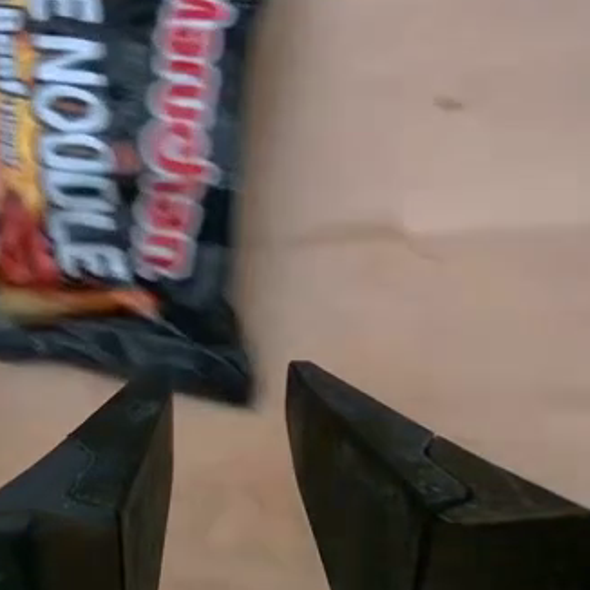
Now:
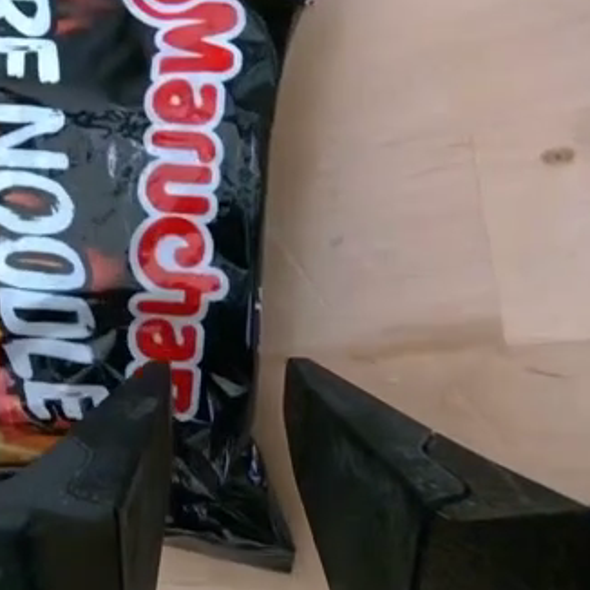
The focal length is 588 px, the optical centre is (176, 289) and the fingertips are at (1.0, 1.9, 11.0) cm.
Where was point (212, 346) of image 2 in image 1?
[205, 222]
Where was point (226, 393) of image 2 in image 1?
[213, 262]
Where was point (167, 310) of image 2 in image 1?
[173, 190]
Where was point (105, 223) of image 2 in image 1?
[128, 125]
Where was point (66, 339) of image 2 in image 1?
[96, 211]
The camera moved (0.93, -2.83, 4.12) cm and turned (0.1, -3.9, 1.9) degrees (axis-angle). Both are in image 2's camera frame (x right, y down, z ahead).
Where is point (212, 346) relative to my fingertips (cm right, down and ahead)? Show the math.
In image 1: (205, 222)
Lens distortion: small
Corrected for the turn = (205, 222) rotated by (-0.1, 3.9, -1.9) degrees = (243, 221)
Shift in y = 221 - 346 = -125 px
Pixels from centre = 221 - 289 = -68 px
Depth = (focal length × move down - pixels from centre × move ahead) / shift = (588 × (-2.83) - (-68) × 4.12) / (-125) = (-1664.04 - (-280.16)) / (-125) = -1383.88 / (-125) = 11.1 cm
Right of the camera = (x - centre x) × depth / focal length = (212 - 176) × 11.1 / 588 = 0.7 cm
Down from the camera = (y - centre y) × depth / focal length = (346 - 289) × 11.1 / 588 = 1.1 cm
Offset = (right, down, depth) - fingertips = (0.7, 1.1, 11.1) - (1.0, 1.9, 11.0) = (-0.3, -0.8, 0.1) cm
Is that point where the fingertips would close? yes
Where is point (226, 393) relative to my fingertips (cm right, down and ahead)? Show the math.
In image 1: (213, 262)
Lens distortion: small
Corrected for the turn = (213, 262) rotated by (-0.1, 3.9, -1.9) degrees = (252, 261)
Shift in y = 261 - 393 = -132 px
Pixels from centre = 261 - 289 = -28 px
Depth = (focal length × move down - pixels from centre × move ahead) / shift = (588 × (-2.83) - (-28) × 4.12) / (-132) = (-1664.04 - (-115.36)) / (-132) = -1548.68 / (-132) = 11.7 cm
Right of the camera = (x - centre x) × depth / focal length = (226 - 176) × 11.7 / 588 = 1.0 cm
Down from the camera = (y - centre y) × depth / focal length = (393 - 289) × 11.7 / 588 = 2.1 cm
Offset = (right, down, depth) - fingertips = (1.0, 2.1, 11.7) - (1.0, 1.9, 11.0) = (0.0, 0.2, 0.7) cm
Is that point where the fingertips would close? maybe
